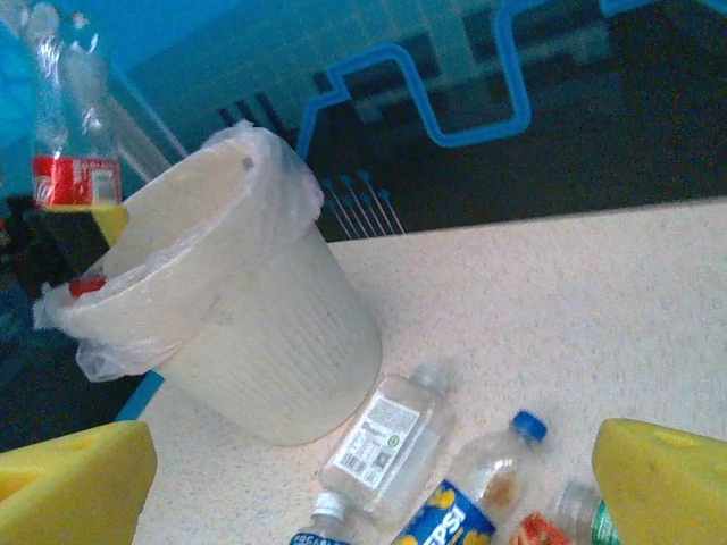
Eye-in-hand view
1. what's the x/y/z offset of the label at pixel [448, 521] from the fingertips in mm? camera axes: x right, y up, z backward
65, -161, -259
2. What are the components, in mm, of the vector that starts at the fingertips and ends at the bottle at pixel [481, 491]? Use camera axes x right, y up, z backward.
95, -143, -273
